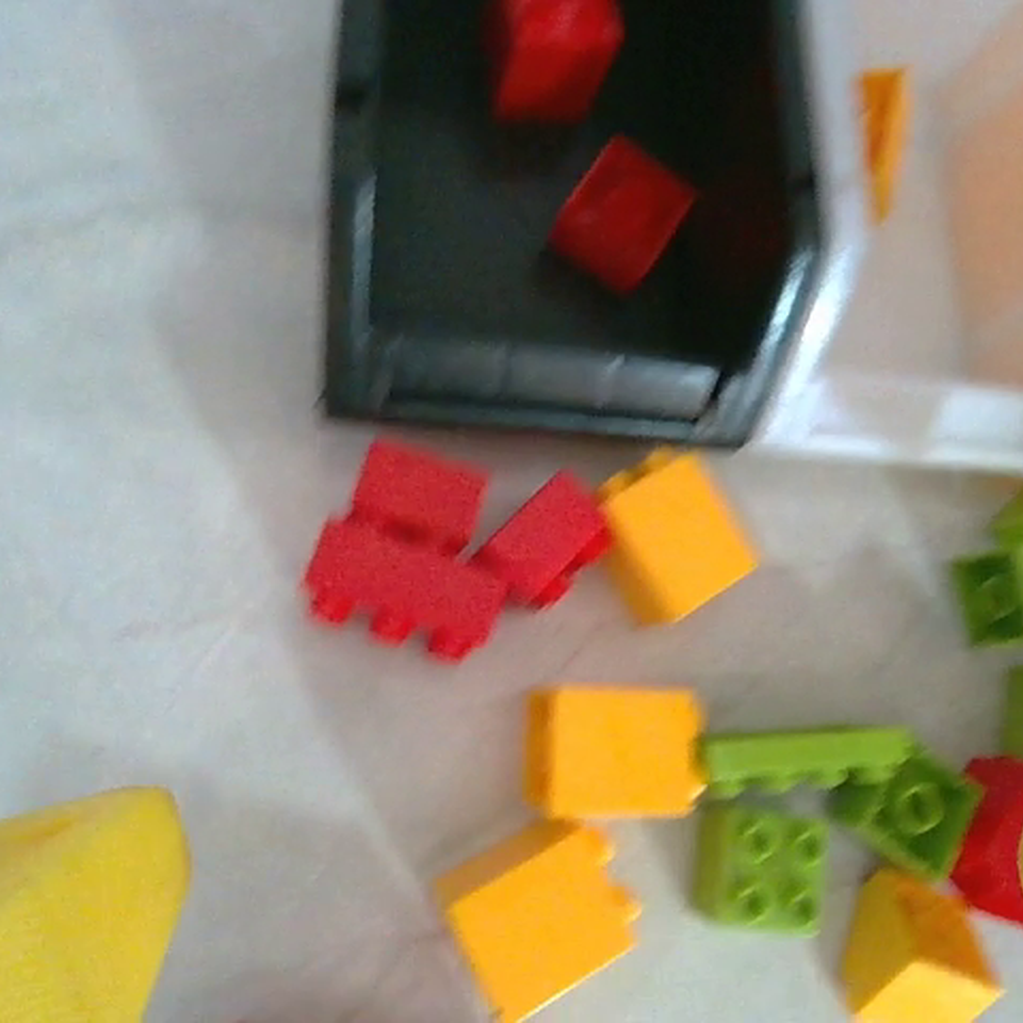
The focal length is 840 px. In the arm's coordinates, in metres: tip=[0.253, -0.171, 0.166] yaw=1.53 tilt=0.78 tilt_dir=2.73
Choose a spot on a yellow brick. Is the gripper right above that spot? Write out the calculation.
Yellow brick: at (680, 553)
Going straight down, the gripper lands at: (416, 778)
Error right in the picture ≈ 0.064 m
Error up in the picture ≈ 0.059 m
Picture right, in the arm's axes = (cos(yaw), sin(yaw)) = (cos(1.53), sin(1.53)) = (0.041, 0.999)
Picture up, in the arm's axes = (-sin(yaw), cos(yaw)) = (-0.999, 0.041)
Move = error right * picture right + error up * picture up = 0.064 * (0.041, 0.999) + 0.059 * (-0.999, 0.041) = (-0.056, 0.066) m
Goal = tip + move = (0.253, -0.171) + (-0.056, 0.066) = (0.197, -0.105) m
Distance to move = sqrt((-0.056)^2 + 0.066^2) = 0.087 m
Lined up (within 0.02 m)? 0.087 >= 0.02, so no
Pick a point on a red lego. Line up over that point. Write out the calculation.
Red lego: at (614, 229)
Going straight down, the gripper lands at: (416, 778)
Error right in the picture ≈ 0.047 m
Error up in the picture ≈ 0.159 m
Picture right, in the arm's axes = (cos(yaw), sin(yaw)) = (cos(1.53), sin(1.53)) = (0.041, 0.999)
Picture up, in the arm's axes = (-sin(yaw), cos(yaw)) = (-0.999, 0.041)
Move = error right * picture right + error up * picture up = 0.047 * (0.041, 0.999) + 0.159 * (-0.999, 0.041) = (-0.157, 0.053) m
Goal = tip + move = (0.253, -0.171) + (-0.157, 0.053) = (0.096, -0.118) m
Distance to move = sqrt((-0.157)^2 + 0.053^2) = 0.166 m
Already lined up (within 0.02 m)? 0.166 >= 0.02, so no
